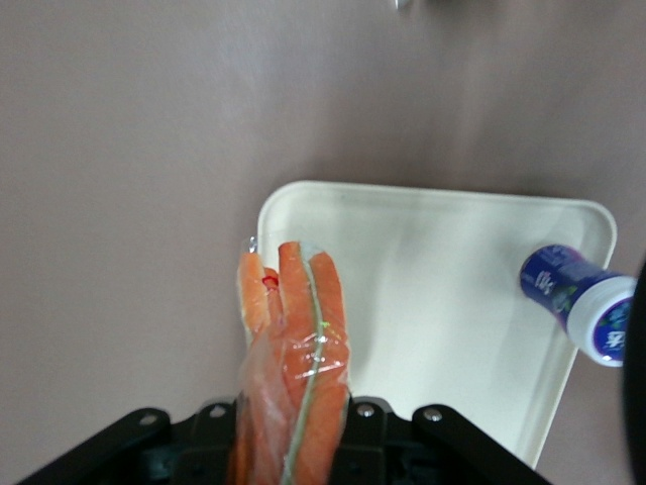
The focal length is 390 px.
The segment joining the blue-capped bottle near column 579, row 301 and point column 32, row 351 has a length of 405 mm.
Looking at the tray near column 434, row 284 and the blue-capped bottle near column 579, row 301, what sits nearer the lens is the blue-capped bottle.
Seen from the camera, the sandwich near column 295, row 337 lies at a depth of 130 mm.
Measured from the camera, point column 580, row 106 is 265 mm away.
